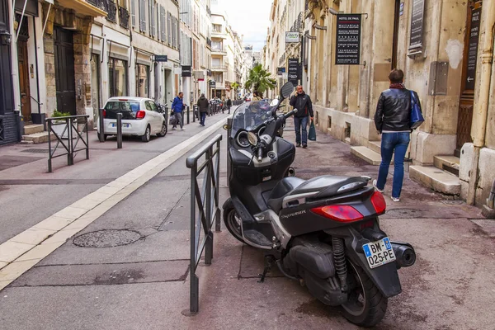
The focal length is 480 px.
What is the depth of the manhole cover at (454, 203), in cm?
666.8
